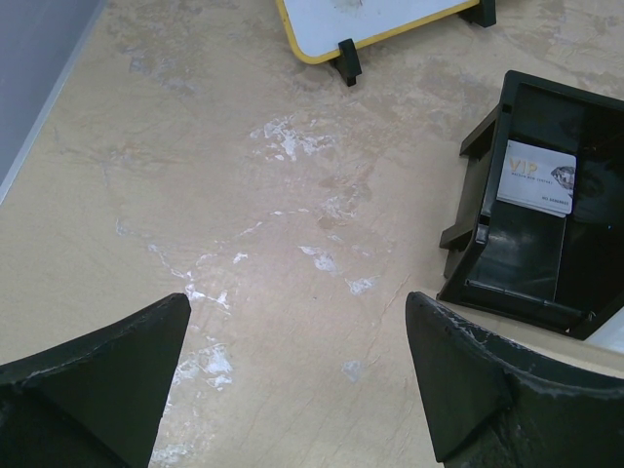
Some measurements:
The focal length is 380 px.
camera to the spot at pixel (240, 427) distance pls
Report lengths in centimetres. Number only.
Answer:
30.3
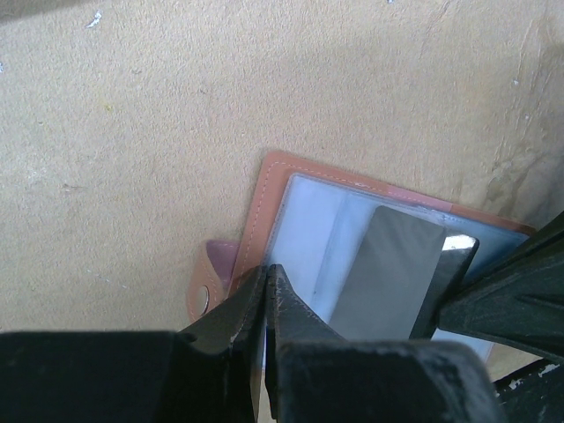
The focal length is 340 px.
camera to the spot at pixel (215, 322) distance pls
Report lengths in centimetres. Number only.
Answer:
8.2
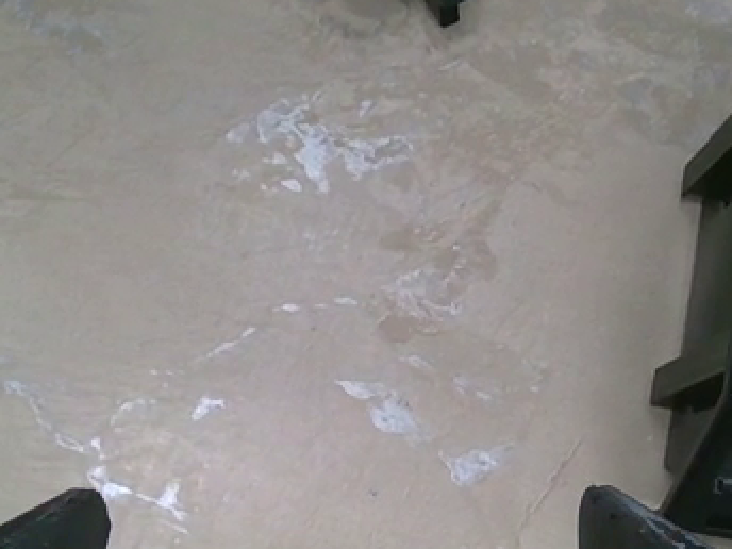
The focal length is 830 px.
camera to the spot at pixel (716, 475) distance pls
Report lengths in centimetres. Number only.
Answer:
26.8
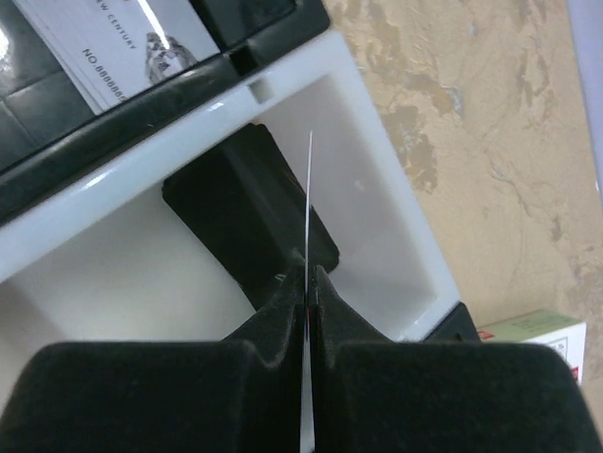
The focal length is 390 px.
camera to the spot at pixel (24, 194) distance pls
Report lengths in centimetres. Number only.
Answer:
9.2
